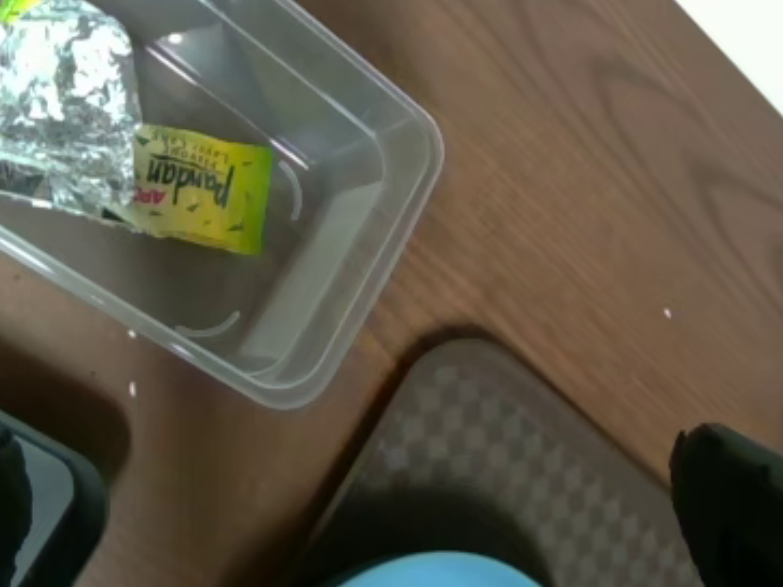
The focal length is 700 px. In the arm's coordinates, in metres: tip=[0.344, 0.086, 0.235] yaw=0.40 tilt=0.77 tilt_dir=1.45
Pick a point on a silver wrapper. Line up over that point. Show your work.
Silver wrapper: pixel (61, 98)
Going straight down, the gripper lands at: (101, 385)
Gap right in the picture ≈ -0.029 m
Gap up in the picture ≈ 0.121 m
Picture right, in the arm's axes = (cos(yaw), sin(yaw)) = (cos(0.40), sin(0.40)) = (0.921, 0.389)
Picture up, in the arm's axes = (-sin(yaw), cos(yaw)) = (-0.389, 0.921)
Move = gap right * picture right + gap up * picture up = -0.029 * (0.921, 0.389) + 0.121 * (-0.389, 0.921) = (-0.074, 0.100) m
Goal = tip + move = (0.344, 0.086) + (-0.074, 0.100) = (0.270, 0.186) m
Distance to move = sqrt((-0.074)^2 + 0.100^2) = 0.124 m
Lined up before the move (within 0.02 m)? 0.124 >= 0.02, so no
